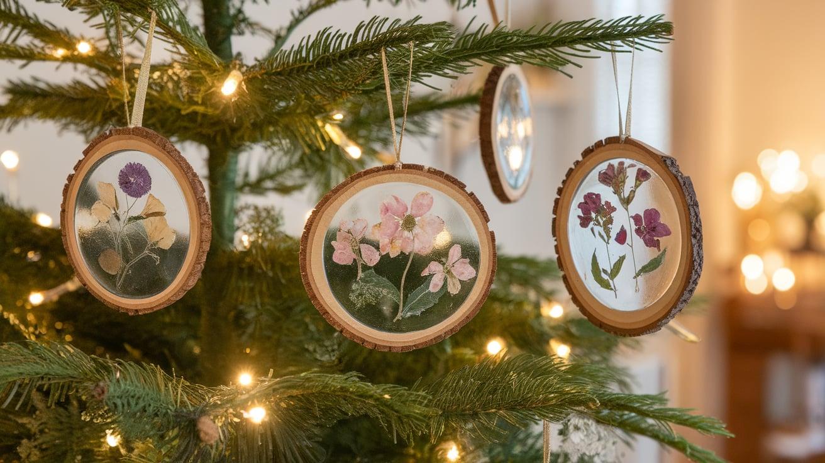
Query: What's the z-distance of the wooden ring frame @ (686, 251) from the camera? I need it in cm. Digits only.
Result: 41.6
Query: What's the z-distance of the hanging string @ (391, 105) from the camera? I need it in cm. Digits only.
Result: 40.7
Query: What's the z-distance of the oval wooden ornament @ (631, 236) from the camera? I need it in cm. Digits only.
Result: 43.3
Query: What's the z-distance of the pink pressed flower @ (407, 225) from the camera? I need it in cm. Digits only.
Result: 41.8
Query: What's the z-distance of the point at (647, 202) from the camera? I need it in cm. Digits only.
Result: 42.8
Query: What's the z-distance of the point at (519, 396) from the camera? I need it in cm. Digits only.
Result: 39.0
